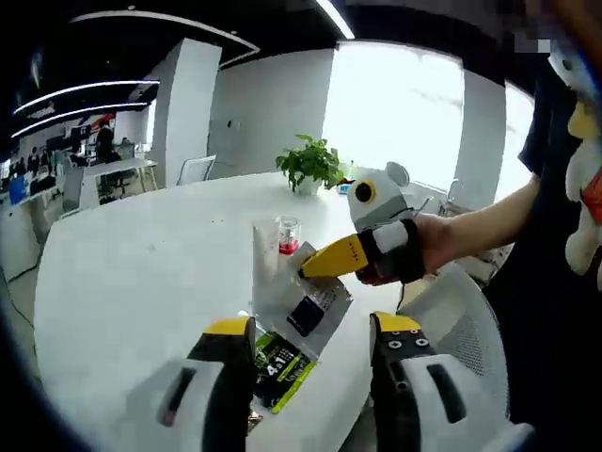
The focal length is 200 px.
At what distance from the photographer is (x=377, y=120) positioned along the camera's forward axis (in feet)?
6.960

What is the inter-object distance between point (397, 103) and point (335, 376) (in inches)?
104.64

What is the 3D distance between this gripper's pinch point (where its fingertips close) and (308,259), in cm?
3.1

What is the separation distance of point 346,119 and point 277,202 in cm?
198.2

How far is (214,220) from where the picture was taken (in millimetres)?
650

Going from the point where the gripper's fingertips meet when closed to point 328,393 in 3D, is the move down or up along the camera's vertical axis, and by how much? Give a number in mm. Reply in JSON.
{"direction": "down", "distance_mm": 188}

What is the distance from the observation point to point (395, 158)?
2.175 meters

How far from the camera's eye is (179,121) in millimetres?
2033

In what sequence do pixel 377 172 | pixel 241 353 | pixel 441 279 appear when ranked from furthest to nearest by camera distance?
pixel 441 279 → pixel 377 172 → pixel 241 353

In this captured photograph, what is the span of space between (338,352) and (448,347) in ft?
0.584

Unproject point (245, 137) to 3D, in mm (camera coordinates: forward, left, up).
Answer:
(2905, 963, 1433)

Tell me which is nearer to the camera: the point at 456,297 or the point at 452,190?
the point at 456,297

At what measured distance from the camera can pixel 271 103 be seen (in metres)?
2.583

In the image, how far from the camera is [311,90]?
7.586 ft

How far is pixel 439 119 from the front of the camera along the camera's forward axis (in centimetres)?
173.1

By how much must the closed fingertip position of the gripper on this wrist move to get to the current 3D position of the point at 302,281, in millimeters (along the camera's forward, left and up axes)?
(6, -1, 13)

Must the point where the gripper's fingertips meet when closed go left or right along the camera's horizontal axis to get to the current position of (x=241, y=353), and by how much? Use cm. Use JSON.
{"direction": "left", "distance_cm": 2.3}

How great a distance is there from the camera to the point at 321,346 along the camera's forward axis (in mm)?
119

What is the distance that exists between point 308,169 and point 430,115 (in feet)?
6.465

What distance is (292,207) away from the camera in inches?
36.09

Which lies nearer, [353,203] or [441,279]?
[353,203]

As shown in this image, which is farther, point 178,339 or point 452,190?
point 452,190

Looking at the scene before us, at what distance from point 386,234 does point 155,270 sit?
47.1cm

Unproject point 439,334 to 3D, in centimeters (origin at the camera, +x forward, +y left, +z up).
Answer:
(21.5, -20.3, -16.5)

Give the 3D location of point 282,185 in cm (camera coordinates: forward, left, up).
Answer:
(131.9, 15.3, 27.2)

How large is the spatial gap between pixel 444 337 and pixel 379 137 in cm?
246.1

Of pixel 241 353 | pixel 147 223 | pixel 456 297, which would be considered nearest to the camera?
pixel 241 353
